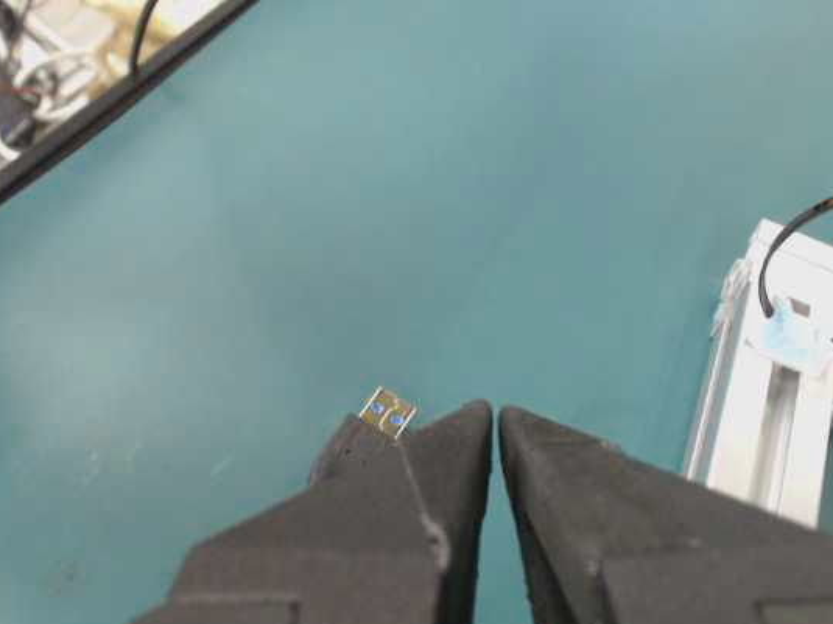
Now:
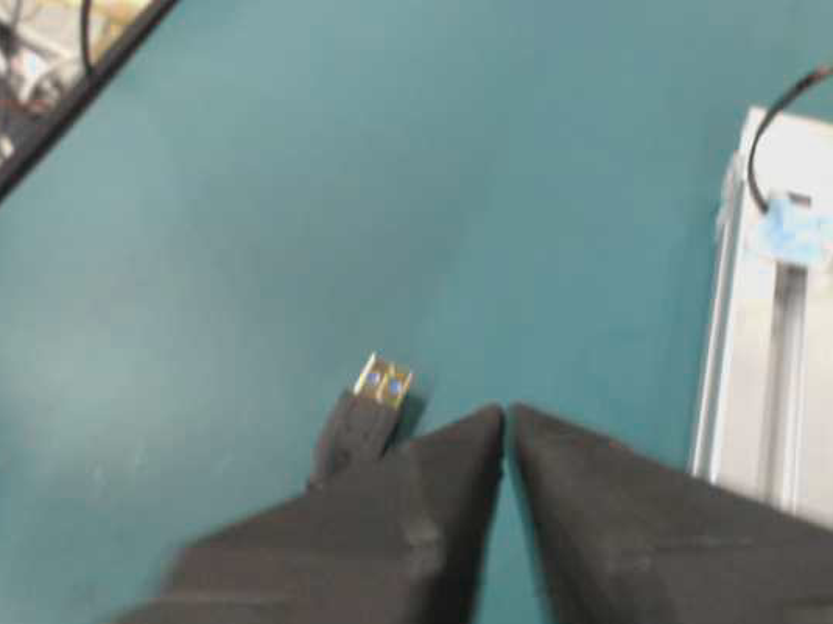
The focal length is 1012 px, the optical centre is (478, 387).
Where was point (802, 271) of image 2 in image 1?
[795, 374]
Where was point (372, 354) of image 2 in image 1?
[379, 386]
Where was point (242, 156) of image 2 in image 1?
[276, 180]
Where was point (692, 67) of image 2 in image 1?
[707, 173]
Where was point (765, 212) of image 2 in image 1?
[769, 314]
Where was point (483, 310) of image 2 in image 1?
[488, 363]
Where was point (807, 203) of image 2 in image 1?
[806, 313]
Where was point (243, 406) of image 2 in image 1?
[247, 415]
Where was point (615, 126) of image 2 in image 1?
[631, 215]
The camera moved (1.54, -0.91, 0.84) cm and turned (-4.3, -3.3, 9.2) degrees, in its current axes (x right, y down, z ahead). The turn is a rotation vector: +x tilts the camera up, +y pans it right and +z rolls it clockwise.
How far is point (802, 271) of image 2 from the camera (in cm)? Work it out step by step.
In image 1: (795, 374)
Lens distortion: small
With the camera's turn undone = (795, 374) rotated by (4.3, 3.3, -9.2) degrees = (850, 240)
Disparity in x = 850 - 802 = 48 px
Pixels from centre = 850 - 478 = 372 px
Depth = (focal length * move right - pixels from centre * move ahead) / disparity = (1012 * 1.54 - 372 * 0.84) / 48 = (1558.48 - 312.48) / 48 = 1246 / 48 = 26.0 cm
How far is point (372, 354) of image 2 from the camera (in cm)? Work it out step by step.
In image 1: (379, 386)
Lens distortion: small
With the camera's turn undone = (379, 386) rotated by (4.3, 3.3, -9.2) degrees = (432, 322)
Disparity in x = 432 - 372 = 60 px
Pixels from centre = 432 - 478 = -46 px
Depth = (focal length * move right - pixels from centre * move ahead) / disparity = (1012 * 1.54 - (-46) * 0.84) / 60 = (1558.48 - (-38.64)) / 60 = 1597.12 / 60 = 26.6 cm
